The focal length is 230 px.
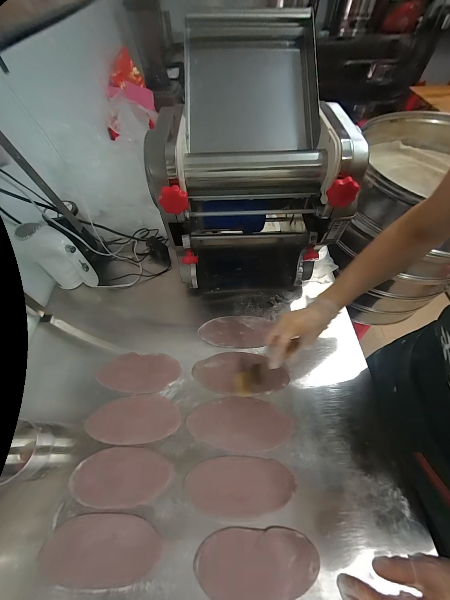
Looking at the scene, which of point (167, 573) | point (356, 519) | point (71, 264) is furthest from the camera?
point (71, 264)

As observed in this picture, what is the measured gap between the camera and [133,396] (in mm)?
493

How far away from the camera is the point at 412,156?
0.800 meters

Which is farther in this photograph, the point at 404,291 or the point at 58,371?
the point at 404,291

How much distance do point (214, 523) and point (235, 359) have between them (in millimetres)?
276

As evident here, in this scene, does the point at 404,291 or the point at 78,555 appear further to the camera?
the point at 404,291

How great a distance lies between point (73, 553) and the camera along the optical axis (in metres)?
0.366

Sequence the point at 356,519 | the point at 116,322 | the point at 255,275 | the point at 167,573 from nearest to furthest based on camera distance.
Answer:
1. the point at 167,573
2. the point at 356,519
3. the point at 255,275
4. the point at 116,322

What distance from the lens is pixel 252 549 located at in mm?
365

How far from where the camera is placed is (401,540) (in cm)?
37.4

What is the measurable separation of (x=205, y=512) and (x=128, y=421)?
208mm

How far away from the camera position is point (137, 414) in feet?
1.551

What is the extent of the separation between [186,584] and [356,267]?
565 mm

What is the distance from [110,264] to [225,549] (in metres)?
0.701

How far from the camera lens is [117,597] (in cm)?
34.3

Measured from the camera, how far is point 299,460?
17.05 inches

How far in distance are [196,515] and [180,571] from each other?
0.214 ft

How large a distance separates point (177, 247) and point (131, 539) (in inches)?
20.59

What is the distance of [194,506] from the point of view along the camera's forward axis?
395mm

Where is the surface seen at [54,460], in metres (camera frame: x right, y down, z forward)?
(-0.344, 0.325, 0.472)

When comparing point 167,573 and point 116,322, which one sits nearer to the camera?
point 167,573

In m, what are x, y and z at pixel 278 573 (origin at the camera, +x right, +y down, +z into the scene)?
(0.080, 0.410, 0.350)

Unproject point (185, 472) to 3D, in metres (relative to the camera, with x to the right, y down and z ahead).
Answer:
(-0.070, 0.310, 0.419)
